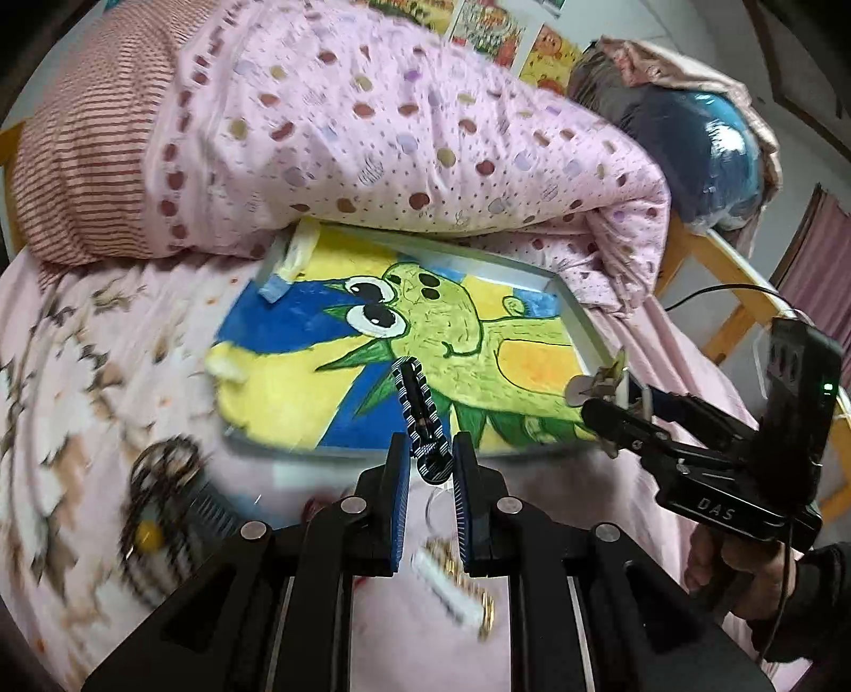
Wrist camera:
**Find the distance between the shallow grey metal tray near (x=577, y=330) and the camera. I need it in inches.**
15 in

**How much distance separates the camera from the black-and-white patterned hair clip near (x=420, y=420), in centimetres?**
13 cm

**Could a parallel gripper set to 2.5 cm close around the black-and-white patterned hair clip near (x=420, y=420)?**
yep

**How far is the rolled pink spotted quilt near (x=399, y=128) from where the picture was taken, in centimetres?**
23 cm

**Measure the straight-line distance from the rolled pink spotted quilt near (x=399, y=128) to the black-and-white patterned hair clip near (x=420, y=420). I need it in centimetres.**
25 cm

